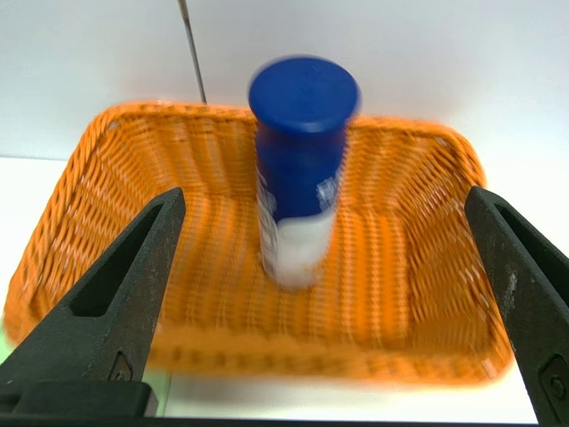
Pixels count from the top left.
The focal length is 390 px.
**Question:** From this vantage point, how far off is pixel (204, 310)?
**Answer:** 0.312 m.

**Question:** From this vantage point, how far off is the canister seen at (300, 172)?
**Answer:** 0.211 m.

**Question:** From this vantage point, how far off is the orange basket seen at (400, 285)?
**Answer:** 0.325 m.

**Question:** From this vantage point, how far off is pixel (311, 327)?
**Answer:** 0.305 m.

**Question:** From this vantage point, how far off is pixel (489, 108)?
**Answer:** 0.308 m.

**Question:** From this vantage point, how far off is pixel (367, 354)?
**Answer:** 0.213 m.

